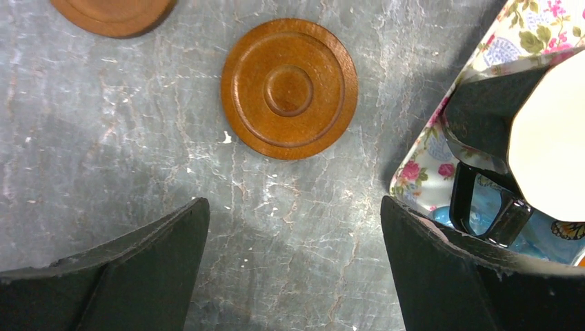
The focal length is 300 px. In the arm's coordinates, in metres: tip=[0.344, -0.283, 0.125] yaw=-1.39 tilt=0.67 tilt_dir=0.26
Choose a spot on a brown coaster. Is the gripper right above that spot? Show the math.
Brown coaster: at (289, 77)
Spot straight below the gripper: (302, 160)
Offset right in the image ~ -0.010 m
Offset up in the image ~ 0.069 m
Image right, in the arm's axes = (cos(yaw), sin(yaw)) = (cos(-1.39), sin(-1.39)) = (0.180, -0.984)
Image up, in the arm's axes = (-sin(yaw), cos(yaw)) = (0.984, 0.180)
Move = offset right * image right + offset up * image up = -0.010 * (0.180, -0.984) + 0.069 * (0.984, 0.180) = (0.066, 0.022) m
Goal = tip + move = (0.344, -0.283) + (0.066, 0.022) = (0.410, -0.261) m
Distance to move = sqrt(0.066**2 + 0.022**2) = 0.070 m
Lined up (within 0.02 m)? 0.070 >= 0.02, so no
